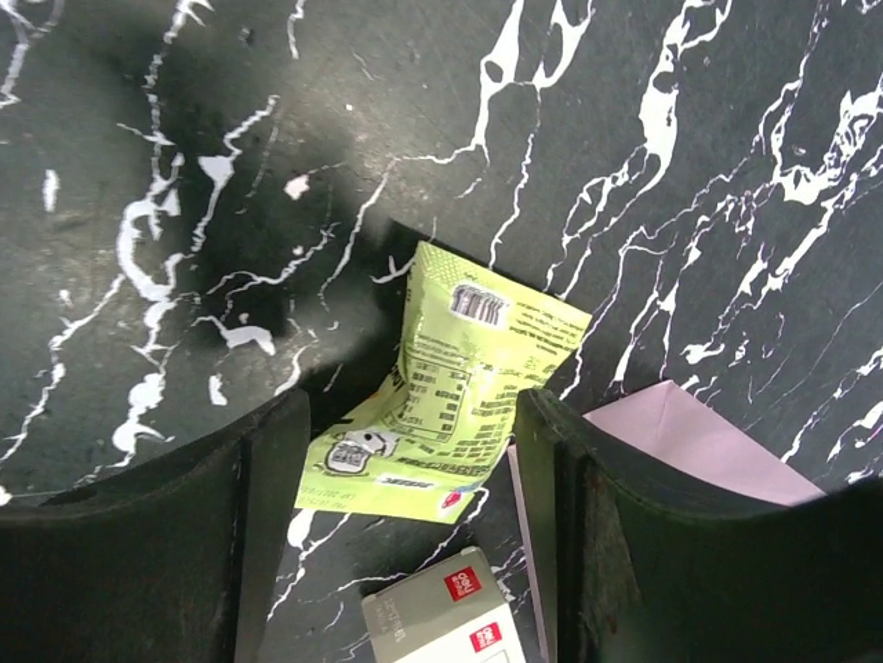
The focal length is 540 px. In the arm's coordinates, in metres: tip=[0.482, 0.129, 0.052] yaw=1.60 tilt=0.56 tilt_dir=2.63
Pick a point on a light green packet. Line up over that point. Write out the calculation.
Light green packet: at (444, 380)
Where the gripper would land: (395, 368)
Gap right in the image ≈ 0.016 m
Gap up in the image ≈ -0.005 m
Image right, in the arm's axes = (cos(yaw), sin(yaw)) = (cos(1.60), sin(1.60)) = (-0.029, 1.000)
Image up, in the arm's axes = (-sin(yaw), cos(yaw)) = (-1.000, -0.029)
Move = gap right × image right + gap up × image up = 0.016 × (-0.029, 1.000) + (-0.005) × (-1.000, -0.029) = (0.005, 0.016) m
New position = tip + move = (0.482, 0.129) + (0.005, 0.016) = (0.487, 0.145) m
Distance to move = √(0.005² + 0.016²) = 0.017 m
Lined up before moving (within 0.02 m)? 0.017 < 0.02, so yes
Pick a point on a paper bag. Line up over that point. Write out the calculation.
Paper bag: at (697, 445)
Where the gripper would land: (395, 368)
Gap right in the image ≈ 0.111 m
Gap up in the image ≈ -0.041 m
Image right, in the arm's axes = (cos(yaw), sin(yaw)) = (cos(1.60), sin(1.60)) = (-0.029, 1.000)
Image up, in the arm's axes = (-sin(yaw), cos(yaw)) = (-1.000, -0.029)
Move = gap right × image right + gap up × image up = 0.111 × (-0.029, 1.000) + (-0.041) × (-1.000, -0.029) = (0.038, 0.112) m
New position = tip + move = (0.482, 0.129) + (0.038, 0.112) = (0.520, 0.241) m
Distance to move = √(0.038² + 0.112²) = 0.118 m
Lined up before moving (within 0.02 m)? 0.118 ≥ 0.02, so no
